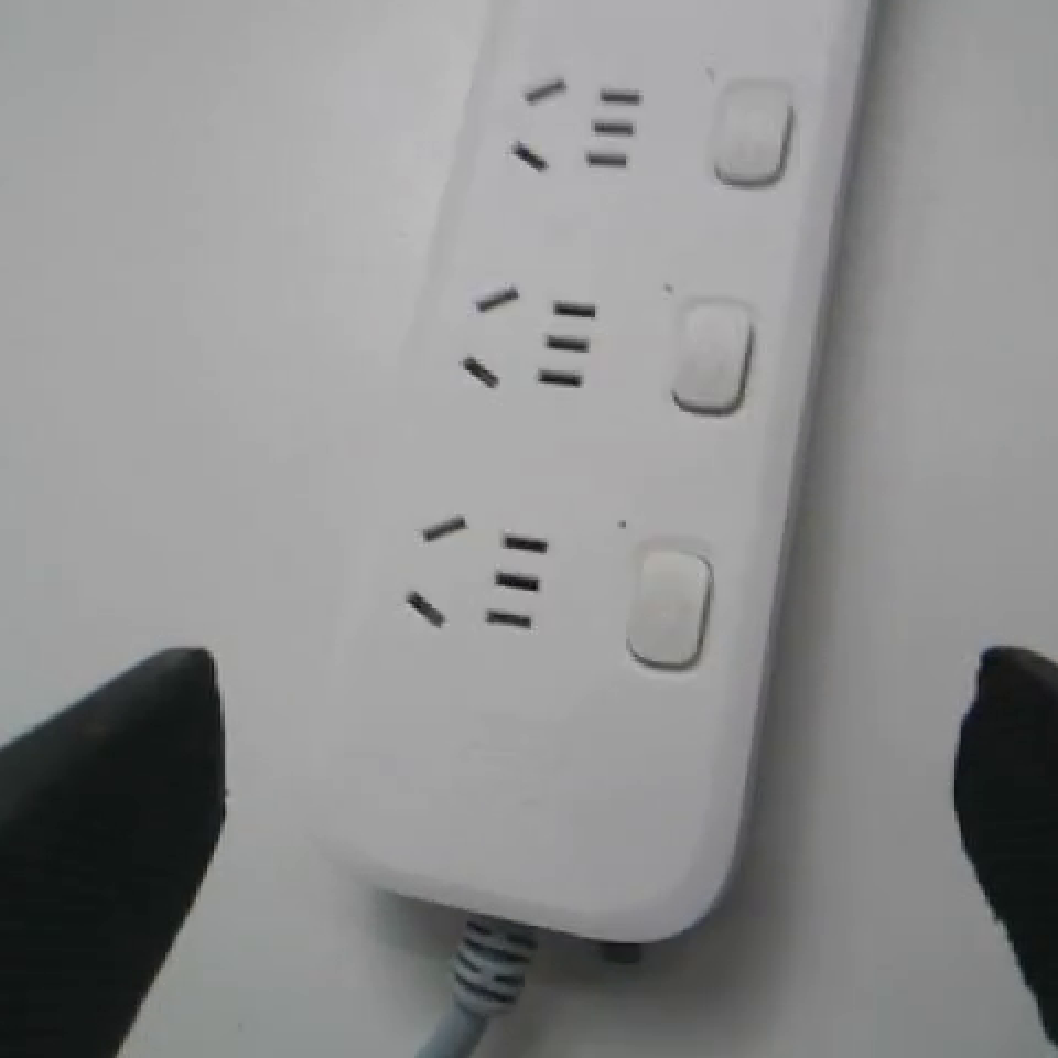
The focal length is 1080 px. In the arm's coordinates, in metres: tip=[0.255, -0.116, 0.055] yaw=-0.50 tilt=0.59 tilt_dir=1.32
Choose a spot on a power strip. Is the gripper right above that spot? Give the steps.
Power strip: pixel (538, 737)
Spot straight below the gripper: (643, 755)
Gap right in the picture ≈ -0.016 m
Gap up in the picture ≈ 0.002 m
Picture right, in the arm's axes = (cos(yaw), sin(yaw)) = (cos(-0.50), sin(-0.50)) = (0.878, -0.479)
Picture up, in the arm's axes = (-sin(yaw), cos(yaw)) = (0.479, 0.878)
Move = gap right × picture right + gap up × picture up = -0.016 × (0.878, -0.479) + 0.002 × (0.479, 0.878) = (-0.013, 0.009) m
New position = tip + move = (0.255, -0.116) + (-0.013, 0.009) = (0.242, -0.107) m
Distance to move = √((-0.013)² + 0.009²) = 0.016 m
Lined up (within 0.02 m)? 0.016 < 0.02, so yes
